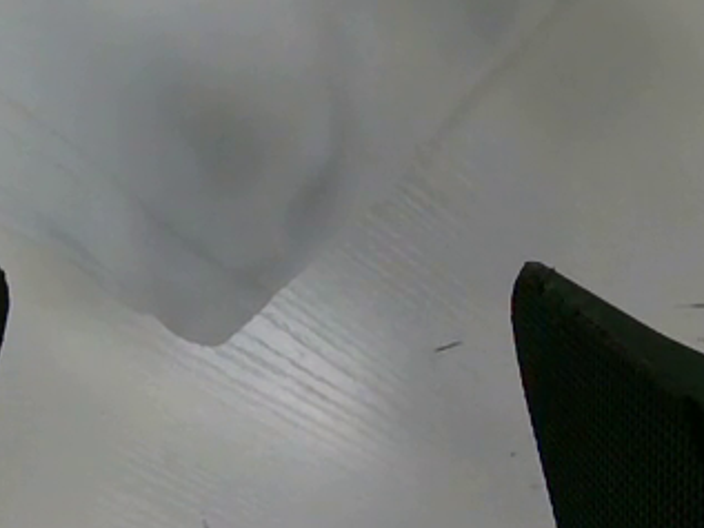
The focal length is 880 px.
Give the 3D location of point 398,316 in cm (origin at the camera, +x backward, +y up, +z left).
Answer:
(-25.6, -1.5, -1.3)

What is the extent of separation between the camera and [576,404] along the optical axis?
12.0 cm

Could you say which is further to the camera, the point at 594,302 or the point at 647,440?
the point at 594,302

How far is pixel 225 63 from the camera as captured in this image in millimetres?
207

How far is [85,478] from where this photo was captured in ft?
0.875

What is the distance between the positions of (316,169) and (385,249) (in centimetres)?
3.2

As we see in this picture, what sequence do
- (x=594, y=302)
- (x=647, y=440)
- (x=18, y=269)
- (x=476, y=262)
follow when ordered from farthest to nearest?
(x=476, y=262) → (x=18, y=269) → (x=594, y=302) → (x=647, y=440)

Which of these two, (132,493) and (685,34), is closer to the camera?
(685,34)

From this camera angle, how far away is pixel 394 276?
248mm

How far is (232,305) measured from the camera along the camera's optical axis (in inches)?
9.61

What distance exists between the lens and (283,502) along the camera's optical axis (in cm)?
28.5

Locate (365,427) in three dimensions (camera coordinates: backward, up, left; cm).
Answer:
(-27.5, -4.9, -0.4)

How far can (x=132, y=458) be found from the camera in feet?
0.872

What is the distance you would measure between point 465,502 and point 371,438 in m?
0.044

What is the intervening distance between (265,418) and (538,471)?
94mm

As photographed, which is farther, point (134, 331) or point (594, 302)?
point (134, 331)

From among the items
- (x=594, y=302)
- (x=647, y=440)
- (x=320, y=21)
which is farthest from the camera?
(x=320, y=21)

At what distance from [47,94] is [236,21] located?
1.93 inches

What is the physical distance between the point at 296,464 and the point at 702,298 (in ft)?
0.438

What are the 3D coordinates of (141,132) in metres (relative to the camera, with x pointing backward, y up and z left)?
(-0.213, 0.033, 0.053)

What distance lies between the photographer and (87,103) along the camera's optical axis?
206 millimetres

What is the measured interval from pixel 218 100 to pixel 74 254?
0.057m

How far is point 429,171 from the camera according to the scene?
233 millimetres
